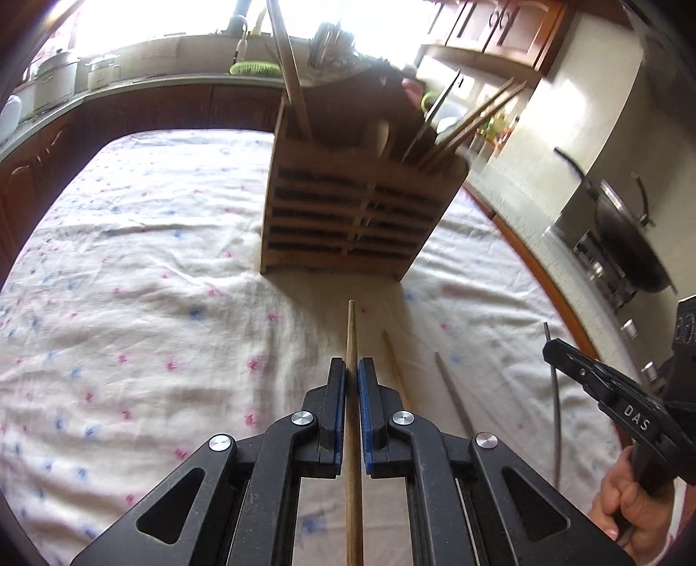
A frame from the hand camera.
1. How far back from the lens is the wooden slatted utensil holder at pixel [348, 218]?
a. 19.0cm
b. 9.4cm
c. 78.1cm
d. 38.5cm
a
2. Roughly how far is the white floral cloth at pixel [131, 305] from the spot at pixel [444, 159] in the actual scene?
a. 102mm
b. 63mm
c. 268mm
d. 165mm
c
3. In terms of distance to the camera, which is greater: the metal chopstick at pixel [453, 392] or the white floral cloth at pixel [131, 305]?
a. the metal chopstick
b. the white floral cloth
a
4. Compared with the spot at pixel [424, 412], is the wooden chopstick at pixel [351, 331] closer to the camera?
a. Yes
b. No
a
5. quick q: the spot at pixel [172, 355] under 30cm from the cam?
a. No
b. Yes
b
